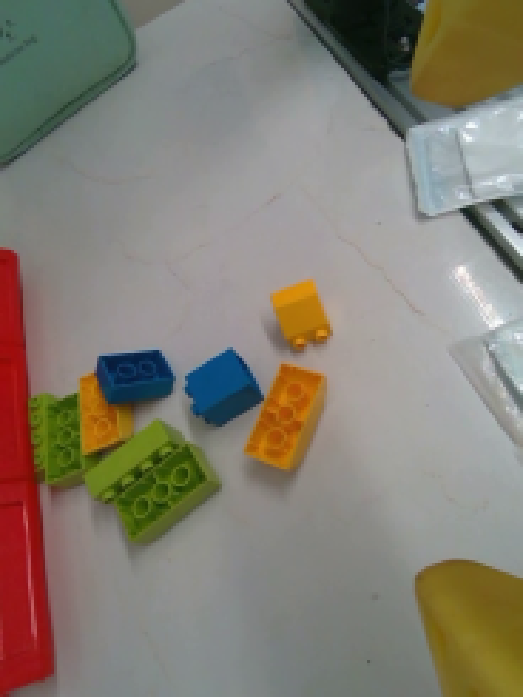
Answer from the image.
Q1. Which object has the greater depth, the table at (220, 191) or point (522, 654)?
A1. table at (220, 191)

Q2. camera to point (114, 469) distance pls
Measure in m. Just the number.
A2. 0.298

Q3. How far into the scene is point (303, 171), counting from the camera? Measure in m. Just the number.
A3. 0.403

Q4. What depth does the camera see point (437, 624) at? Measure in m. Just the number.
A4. 0.081

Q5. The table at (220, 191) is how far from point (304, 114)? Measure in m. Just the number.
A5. 0.112

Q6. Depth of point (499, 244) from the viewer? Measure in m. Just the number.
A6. 0.313

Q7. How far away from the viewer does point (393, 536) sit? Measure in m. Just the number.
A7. 0.256

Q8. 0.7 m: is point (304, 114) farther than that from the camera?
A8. No.

